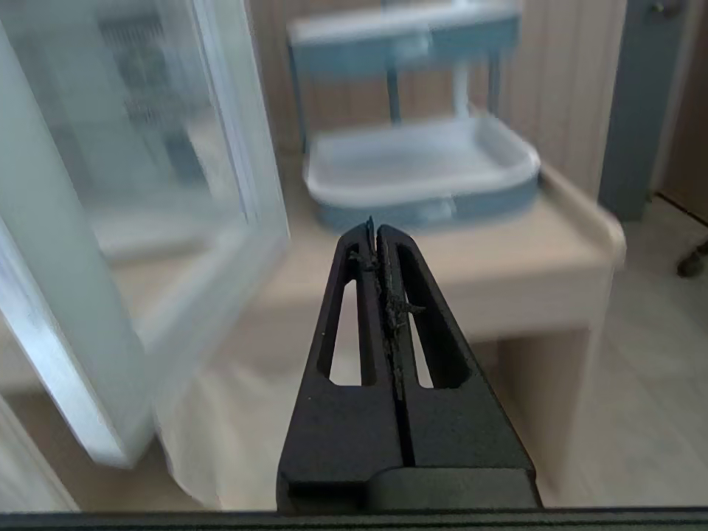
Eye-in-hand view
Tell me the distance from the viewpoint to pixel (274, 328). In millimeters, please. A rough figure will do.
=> 589 mm
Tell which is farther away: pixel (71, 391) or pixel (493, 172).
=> Pixel (493, 172)
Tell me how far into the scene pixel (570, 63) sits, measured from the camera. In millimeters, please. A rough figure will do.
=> 1110 mm
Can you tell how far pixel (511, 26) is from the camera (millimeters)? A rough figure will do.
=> 649 mm
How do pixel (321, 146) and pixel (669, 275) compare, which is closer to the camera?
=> Pixel (321, 146)
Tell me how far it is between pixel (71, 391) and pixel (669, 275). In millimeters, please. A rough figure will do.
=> 2098 mm
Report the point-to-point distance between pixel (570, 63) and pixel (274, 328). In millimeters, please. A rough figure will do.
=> 955 mm
